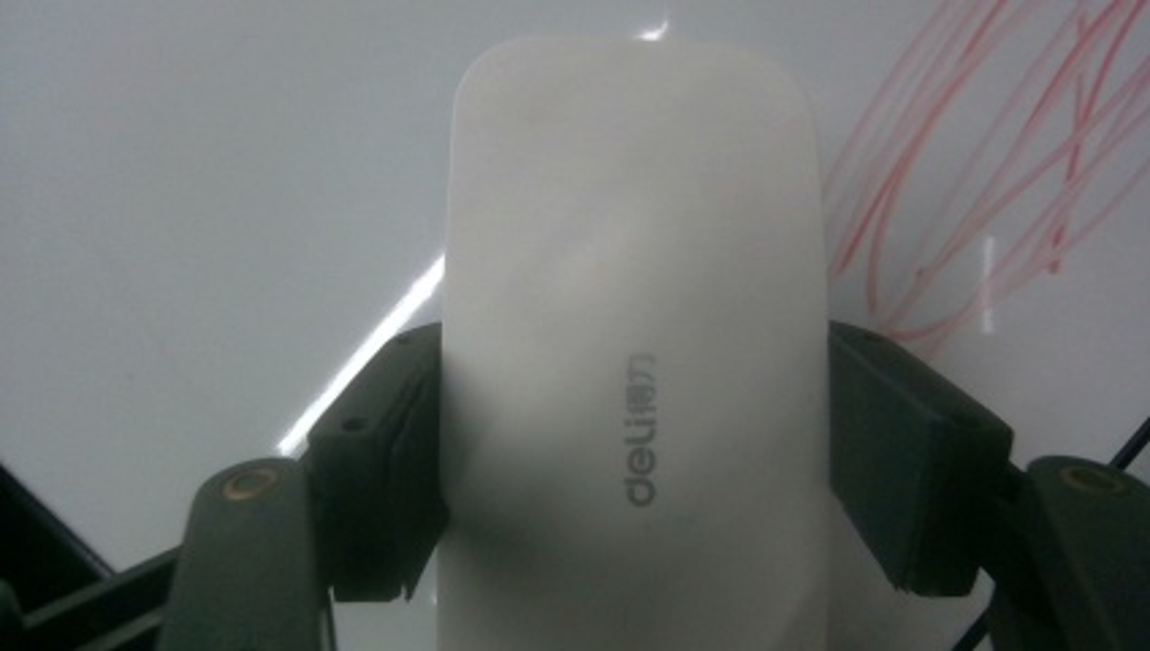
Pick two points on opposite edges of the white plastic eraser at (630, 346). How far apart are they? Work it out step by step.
Actual size ≈ 5.9 cm
Opposite edges: (442, 343), (822, 350)
Apparent size = √((822 - 442)² + (350 - 343)²) = 380 px
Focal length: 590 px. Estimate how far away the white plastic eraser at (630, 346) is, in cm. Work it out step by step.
Depth = focal length · actual size / apparent size = 590 · 5.9 / 380 = 9.2 cm
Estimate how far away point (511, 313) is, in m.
0.091
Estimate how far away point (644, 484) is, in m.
0.088
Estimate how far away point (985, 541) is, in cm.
6.9
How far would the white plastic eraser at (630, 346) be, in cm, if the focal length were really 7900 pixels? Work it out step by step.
Depth = focal length · actual size / apparent size = 7900 · 5.9 / 380 = 122.7 cm
